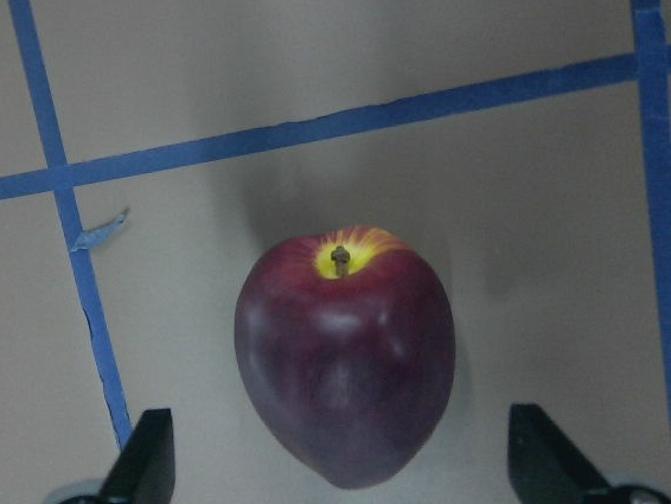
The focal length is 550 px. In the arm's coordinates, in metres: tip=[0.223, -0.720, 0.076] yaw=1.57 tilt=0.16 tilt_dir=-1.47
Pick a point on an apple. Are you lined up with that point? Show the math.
Apple: at (345, 335)
Spot straight below the gripper: (340, 400)
Offset right in the image ≈ 0.001 m
Offset up in the image ≈ 0.020 m
Image right, in the arm's axes = (cos(yaw), sin(yaw)) = (cos(1.57), sin(1.57)) = (0.001, 1.000)
Image up, in the arm's axes = (-sin(yaw), cos(yaw)) = (-1.000, 0.001)
Move = offset right × image right + offset up × image up = 0.001 × (0.001, 1.000) + 0.020 × (-1.000, 0.001) = (-0.020, 0.001) m
Goal = tip + move = (0.223, -0.720) + (-0.020, 0.001) = (0.203, -0.719) m
Distance to move = √((-0.020)² + 0.001²) = 0.02002 m
Lined up (within 0.02 m)? 0.02002 ≥ 0.02, so no
